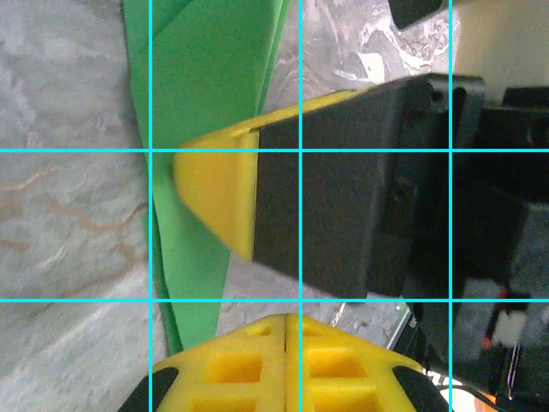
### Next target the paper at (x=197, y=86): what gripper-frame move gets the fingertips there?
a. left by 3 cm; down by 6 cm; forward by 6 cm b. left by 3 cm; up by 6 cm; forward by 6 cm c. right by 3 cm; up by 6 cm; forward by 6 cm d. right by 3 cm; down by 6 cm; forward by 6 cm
b.

